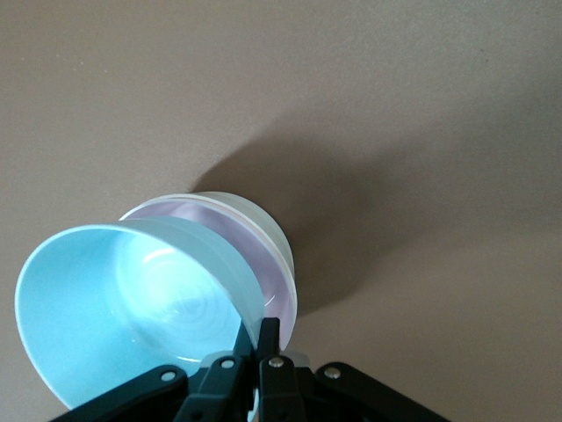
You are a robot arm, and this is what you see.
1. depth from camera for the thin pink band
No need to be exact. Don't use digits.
thin pink band not found
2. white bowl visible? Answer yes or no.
yes
